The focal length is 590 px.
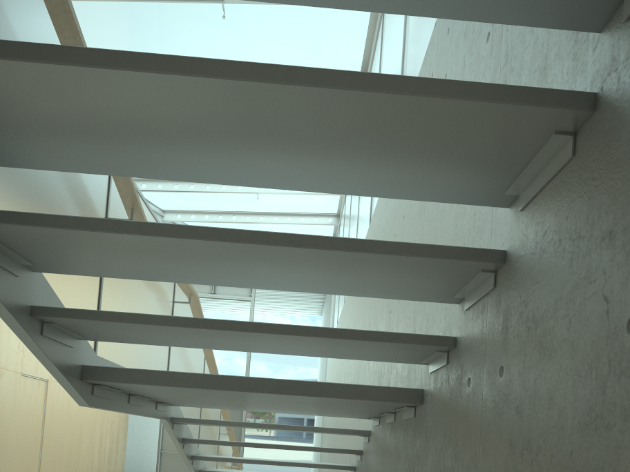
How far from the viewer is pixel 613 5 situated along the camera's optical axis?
1.26 meters

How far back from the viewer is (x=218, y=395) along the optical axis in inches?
110

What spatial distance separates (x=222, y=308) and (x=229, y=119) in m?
13.5

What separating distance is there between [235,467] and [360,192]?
7745mm

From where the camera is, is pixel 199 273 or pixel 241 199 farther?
pixel 241 199

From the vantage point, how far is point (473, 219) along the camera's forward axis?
210 cm

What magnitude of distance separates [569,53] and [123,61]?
0.96 meters

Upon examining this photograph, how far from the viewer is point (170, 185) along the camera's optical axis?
11.9 m

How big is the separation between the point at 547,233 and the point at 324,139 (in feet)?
1.83

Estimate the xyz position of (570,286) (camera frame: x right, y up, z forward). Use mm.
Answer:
(530, -101, 1237)

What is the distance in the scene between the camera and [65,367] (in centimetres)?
236

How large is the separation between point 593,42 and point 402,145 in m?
0.42

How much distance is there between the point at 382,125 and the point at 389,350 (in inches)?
43.1

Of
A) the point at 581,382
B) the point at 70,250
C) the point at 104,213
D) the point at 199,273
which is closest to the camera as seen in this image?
the point at 581,382

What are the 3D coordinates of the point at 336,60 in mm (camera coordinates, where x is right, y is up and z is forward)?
(270, 2113, 8430)

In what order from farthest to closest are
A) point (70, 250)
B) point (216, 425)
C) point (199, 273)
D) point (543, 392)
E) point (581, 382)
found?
point (216, 425) → point (199, 273) → point (70, 250) → point (543, 392) → point (581, 382)

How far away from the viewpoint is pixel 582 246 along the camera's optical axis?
122cm

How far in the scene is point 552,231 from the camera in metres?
1.39

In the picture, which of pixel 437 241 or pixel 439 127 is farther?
pixel 437 241

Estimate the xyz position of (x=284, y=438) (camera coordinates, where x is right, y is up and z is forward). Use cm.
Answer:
(-76, -477, 1359)

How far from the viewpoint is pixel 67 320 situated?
6.93 ft

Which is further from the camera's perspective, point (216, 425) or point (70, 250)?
point (216, 425)

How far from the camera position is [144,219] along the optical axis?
10.1ft
